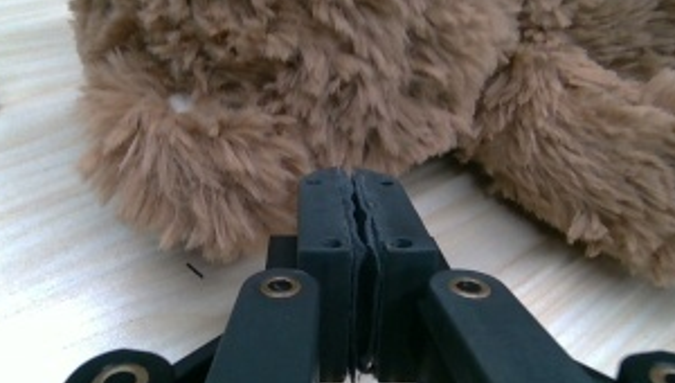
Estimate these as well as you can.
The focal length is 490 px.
the surface at (529, 84) observed depth (inches) = 6.2
front-most of the surface at (622, 345), the surface at (545, 219) = surface at (622, 345)
the surface at (169, 300) depth estimate (inches) = 5.0
real distance the surface at (622, 345) to the surface at (169, 300) (inches) = 5.1
the surface at (115, 294) camera depth (inches) = 5.0
3D dist the surface at (545, 219) to the surface at (115, 294) (inches) = 5.5
